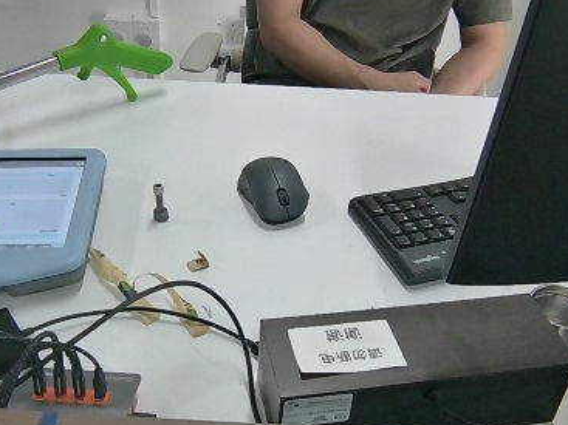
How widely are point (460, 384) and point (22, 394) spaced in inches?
12.76

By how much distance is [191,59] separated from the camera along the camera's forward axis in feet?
4.592

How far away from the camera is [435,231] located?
74.4cm

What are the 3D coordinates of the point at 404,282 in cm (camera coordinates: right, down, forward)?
(11.8, 6.8, 70.0)

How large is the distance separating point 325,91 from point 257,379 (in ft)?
1.843

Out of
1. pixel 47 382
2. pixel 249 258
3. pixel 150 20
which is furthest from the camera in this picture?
pixel 150 20

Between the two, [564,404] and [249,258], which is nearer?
[564,404]

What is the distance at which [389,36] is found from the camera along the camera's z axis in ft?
4.436

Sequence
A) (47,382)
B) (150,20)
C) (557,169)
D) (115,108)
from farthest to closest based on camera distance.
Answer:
(150,20) → (115,108) → (47,382) → (557,169)

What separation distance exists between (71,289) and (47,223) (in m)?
0.079

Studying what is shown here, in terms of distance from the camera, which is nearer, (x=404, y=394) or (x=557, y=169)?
(x=557, y=169)

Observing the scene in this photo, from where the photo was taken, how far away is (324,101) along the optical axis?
1010mm

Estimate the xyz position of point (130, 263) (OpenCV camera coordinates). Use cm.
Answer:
(-15.1, 5.0, 70.0)

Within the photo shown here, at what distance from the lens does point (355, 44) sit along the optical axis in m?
1.335

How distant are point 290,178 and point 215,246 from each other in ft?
0.388

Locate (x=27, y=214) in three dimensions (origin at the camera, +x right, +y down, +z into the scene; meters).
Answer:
(-0.256, 0.002, 0.710)

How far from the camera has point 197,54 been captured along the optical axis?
4.670 feet

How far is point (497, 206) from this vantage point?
0.449 meters

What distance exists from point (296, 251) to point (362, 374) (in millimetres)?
241

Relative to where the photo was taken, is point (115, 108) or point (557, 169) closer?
point (557, 169)

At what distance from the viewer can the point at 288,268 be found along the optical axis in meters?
0.709

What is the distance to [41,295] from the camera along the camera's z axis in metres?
0.655

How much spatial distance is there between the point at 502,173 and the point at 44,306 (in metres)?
0.423
